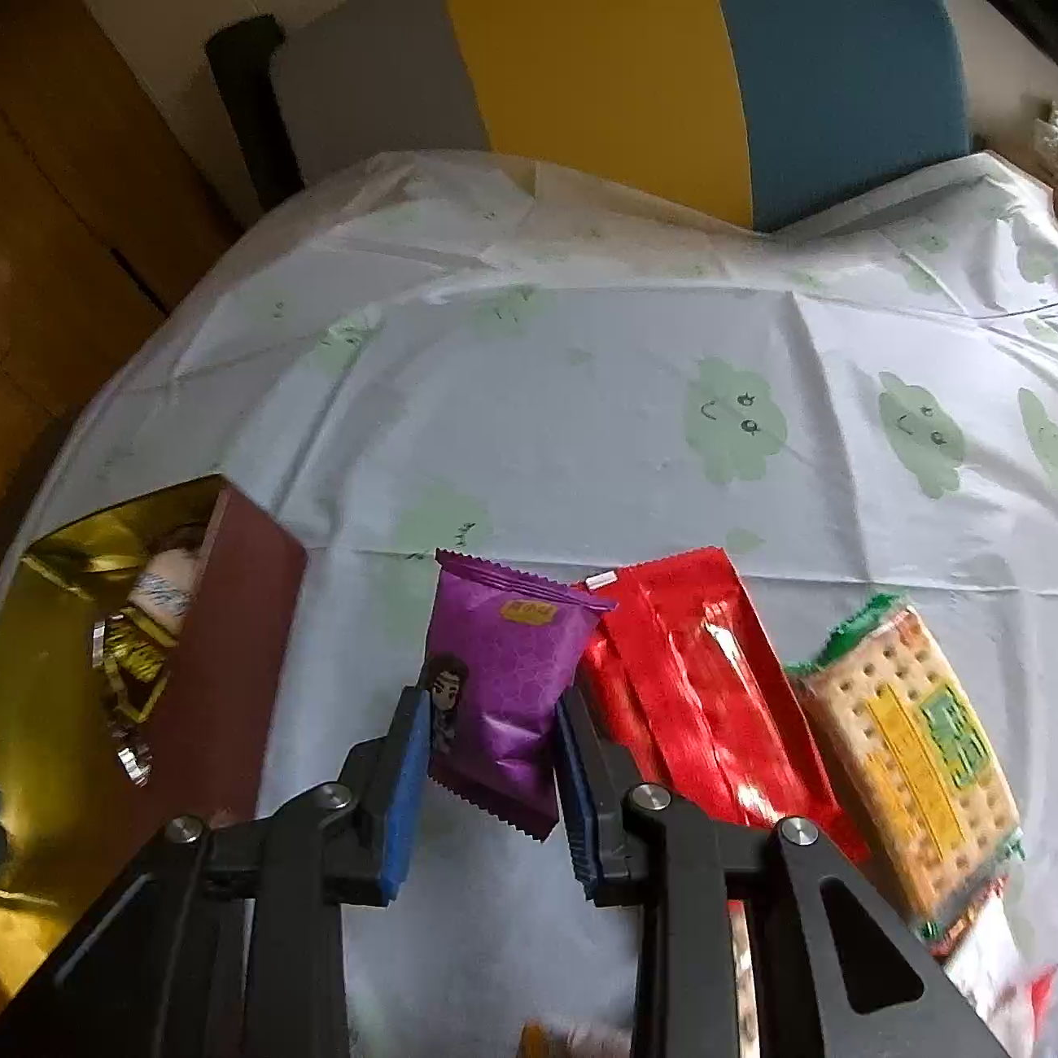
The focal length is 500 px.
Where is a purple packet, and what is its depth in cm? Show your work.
Position in the image: (508, 637)
Edges: (466, 798), (527, 573)
Size in the image = sqrt((527 - 466)**2 + (798 - 573)**2) = 233 px
Actual size ~ 5.7 cm
Distance from the camera = focal length * actual size / size in the image = 500 * 5.7 / 233 = 12.2 cm
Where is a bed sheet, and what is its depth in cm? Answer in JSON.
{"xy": [557, 373], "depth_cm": 21.4}
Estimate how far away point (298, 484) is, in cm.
23.0
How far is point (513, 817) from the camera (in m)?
0.10
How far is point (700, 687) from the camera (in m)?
0.13
